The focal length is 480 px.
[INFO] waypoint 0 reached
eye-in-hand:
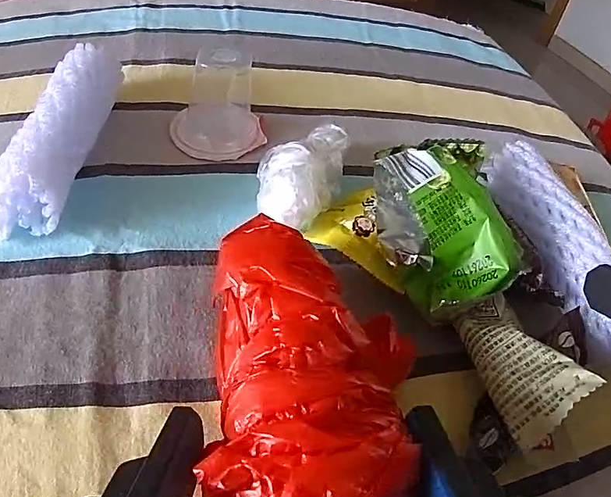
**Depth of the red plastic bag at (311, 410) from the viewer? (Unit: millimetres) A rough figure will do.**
about 97 mm

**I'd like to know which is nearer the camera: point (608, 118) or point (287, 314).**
point (287, 314)

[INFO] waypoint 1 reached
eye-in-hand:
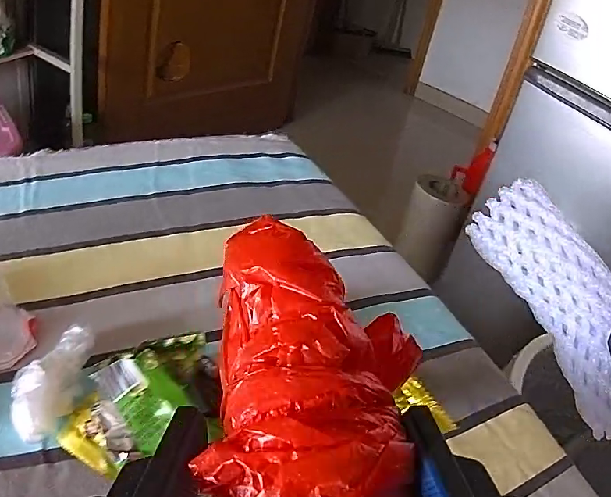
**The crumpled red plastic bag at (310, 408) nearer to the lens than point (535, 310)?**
yes

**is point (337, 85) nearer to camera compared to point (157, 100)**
no

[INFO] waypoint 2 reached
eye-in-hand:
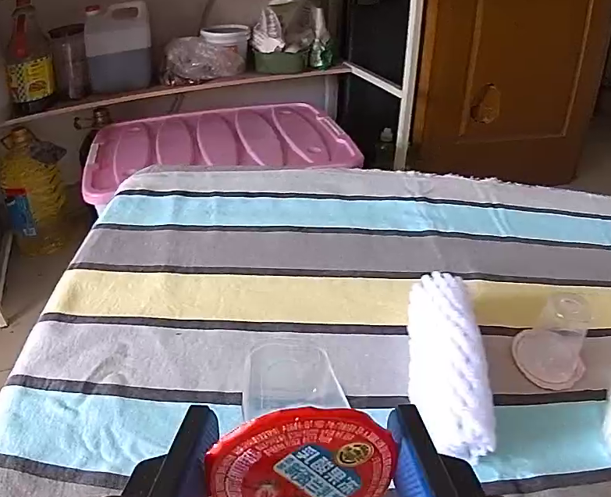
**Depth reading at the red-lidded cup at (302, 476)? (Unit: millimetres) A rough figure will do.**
about 98 mm

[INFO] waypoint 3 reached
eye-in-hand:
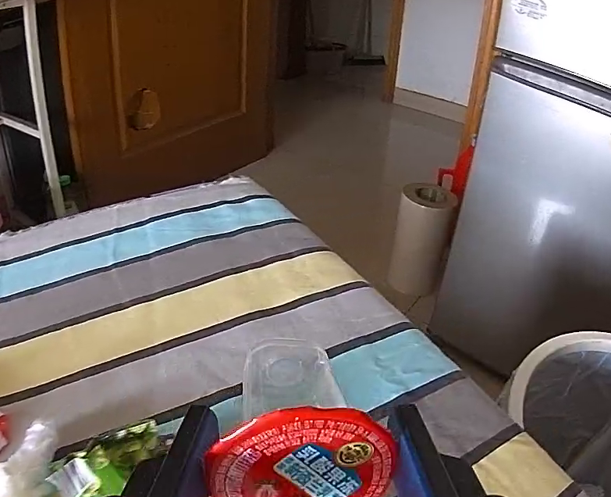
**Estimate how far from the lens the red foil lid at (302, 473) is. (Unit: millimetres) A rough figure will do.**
about 98 mm

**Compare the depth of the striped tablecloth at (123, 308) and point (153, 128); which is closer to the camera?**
the striped tablecloth at (123, 308)

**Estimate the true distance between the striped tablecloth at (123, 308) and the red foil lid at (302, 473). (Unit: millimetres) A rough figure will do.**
about 251 mm

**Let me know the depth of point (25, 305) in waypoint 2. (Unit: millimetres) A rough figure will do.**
about 993 mm

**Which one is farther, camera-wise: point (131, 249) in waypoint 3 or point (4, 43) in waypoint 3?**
point (4, 43) in waypoint 3

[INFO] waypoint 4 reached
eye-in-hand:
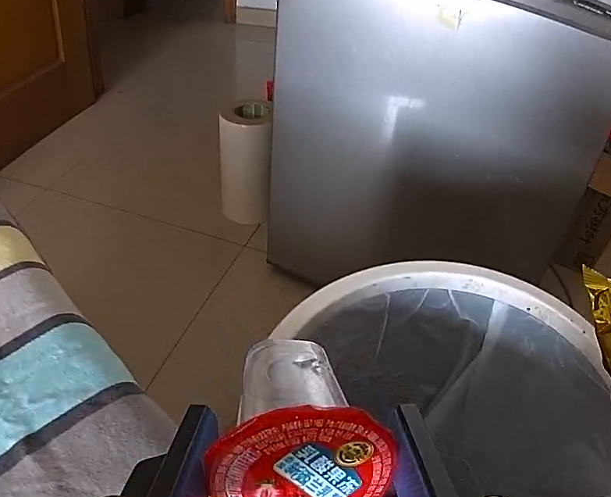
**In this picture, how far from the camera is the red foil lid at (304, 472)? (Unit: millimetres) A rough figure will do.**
about 97 mm

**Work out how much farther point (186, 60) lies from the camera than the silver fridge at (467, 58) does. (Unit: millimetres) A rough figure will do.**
about 1346 mm

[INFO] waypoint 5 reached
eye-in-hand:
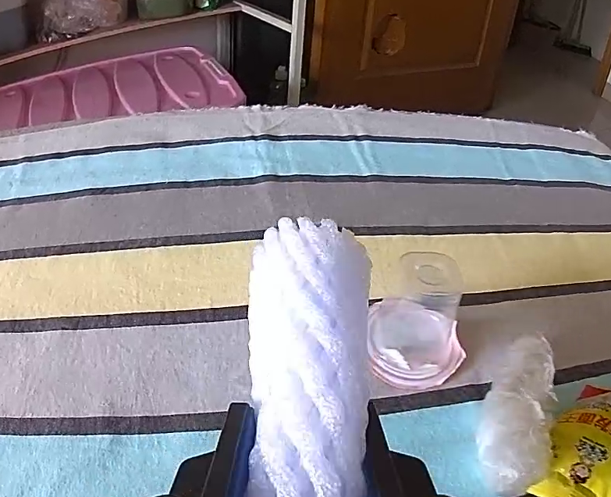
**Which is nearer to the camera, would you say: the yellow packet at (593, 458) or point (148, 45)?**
the yellow packet at (593, 458)

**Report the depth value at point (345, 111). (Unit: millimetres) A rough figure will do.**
about 358 mm

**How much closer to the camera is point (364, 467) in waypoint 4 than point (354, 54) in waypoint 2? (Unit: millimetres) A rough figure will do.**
1163 mm

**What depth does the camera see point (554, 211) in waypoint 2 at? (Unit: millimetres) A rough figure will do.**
about 398 mm

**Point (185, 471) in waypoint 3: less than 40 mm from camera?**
no

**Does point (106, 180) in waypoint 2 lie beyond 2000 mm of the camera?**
no

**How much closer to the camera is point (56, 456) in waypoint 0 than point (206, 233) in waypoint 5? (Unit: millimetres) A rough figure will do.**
132 mm

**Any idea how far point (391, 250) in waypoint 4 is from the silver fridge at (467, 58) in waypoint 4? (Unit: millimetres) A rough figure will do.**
about 347 mm

